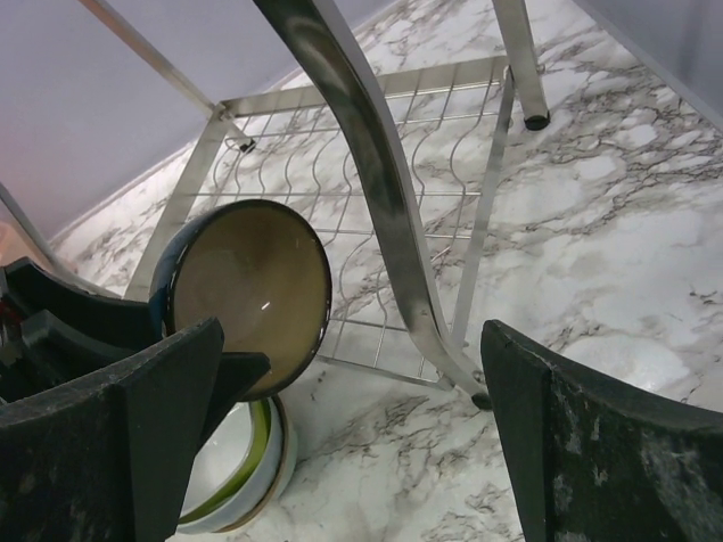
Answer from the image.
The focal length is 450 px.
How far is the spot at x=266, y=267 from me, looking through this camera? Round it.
~12 inches.
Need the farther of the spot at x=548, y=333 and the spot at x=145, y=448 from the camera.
The spot at x=548, y=333.
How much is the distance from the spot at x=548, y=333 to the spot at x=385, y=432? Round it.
~6 inches.
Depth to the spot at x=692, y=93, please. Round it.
~14 inches.
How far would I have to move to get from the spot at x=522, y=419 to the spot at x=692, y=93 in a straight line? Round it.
~16 inches.
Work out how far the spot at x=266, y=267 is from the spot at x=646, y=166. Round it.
~12 inches.
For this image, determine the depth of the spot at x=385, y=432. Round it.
~14 inches.
